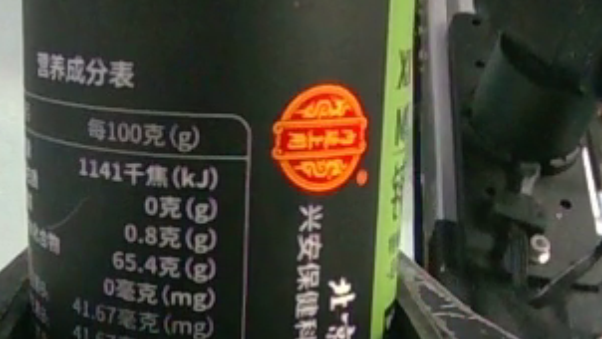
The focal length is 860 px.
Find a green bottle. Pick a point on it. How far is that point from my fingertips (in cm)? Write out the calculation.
Where the fingertips would meet: at (222, 266), depth ≈ 14.9 cm
Green bottle: at (216, 10), depth ≈ 9.1 cm
Ahead = object depth − fingertip depth = 9.1 − 14.9 = -5.8 cm
Right of the fingertips ≈ 0.0 cm
Down from the fingertips ≈ -3.4 cm
Total distance = √(ahead² + right² + down²) = √((-5.8)² + 0.0² + (-3.4)²) = 6.7 cm
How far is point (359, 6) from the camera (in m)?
0.096
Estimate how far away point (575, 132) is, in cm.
44.5
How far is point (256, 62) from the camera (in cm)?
9.3
